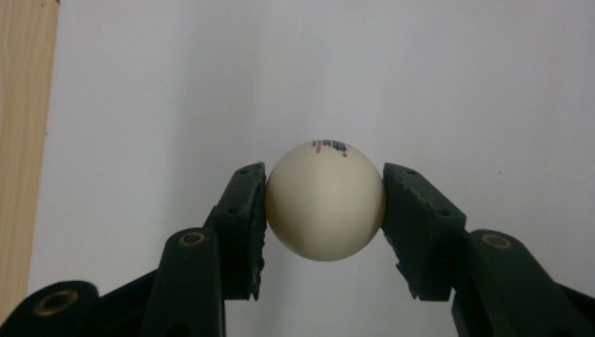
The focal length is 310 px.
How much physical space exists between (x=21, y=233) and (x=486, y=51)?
0.430 m

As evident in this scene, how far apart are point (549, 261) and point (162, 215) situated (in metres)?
0.290

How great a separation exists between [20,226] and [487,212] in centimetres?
41.0

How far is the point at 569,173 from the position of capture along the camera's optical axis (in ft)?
0.673

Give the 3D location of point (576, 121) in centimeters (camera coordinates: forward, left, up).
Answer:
(20.4, -18.8, 3.2)

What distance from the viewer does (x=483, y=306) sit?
5.7 cm

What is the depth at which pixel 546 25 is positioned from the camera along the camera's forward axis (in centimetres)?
20.8

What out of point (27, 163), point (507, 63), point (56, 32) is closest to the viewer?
point (507, 63)

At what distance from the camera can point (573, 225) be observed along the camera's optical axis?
0.205m

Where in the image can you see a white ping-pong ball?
[324, 202]

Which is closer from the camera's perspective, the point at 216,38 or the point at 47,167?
the point at 216,38

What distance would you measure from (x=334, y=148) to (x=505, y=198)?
187mm

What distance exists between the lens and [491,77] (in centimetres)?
21.3

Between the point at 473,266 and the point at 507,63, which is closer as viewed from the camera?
the point at 473,266

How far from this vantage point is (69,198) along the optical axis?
0.268 metres

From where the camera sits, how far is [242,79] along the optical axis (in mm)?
243

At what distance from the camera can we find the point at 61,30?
0.270 metres

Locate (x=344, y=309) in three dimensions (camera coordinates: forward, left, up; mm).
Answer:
(228, -35, -106)
